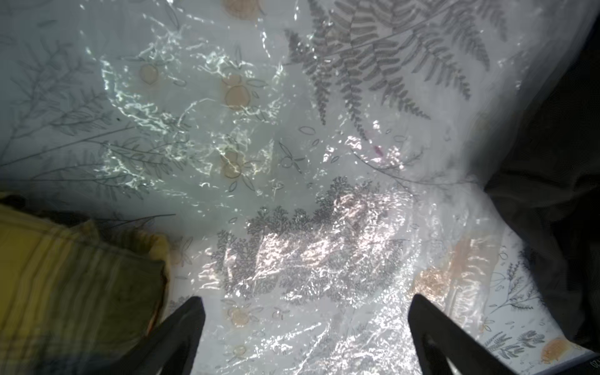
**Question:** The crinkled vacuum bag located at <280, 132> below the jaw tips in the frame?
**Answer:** No.

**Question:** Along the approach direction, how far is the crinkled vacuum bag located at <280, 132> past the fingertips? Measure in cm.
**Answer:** About 5.7 cm along the axis.

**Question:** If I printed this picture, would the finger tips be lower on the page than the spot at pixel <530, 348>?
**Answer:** No.

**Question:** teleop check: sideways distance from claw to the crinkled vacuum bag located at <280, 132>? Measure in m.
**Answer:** Roughly 0.013 m left.

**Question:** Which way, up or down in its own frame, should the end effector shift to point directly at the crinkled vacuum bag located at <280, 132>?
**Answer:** You'd move up.

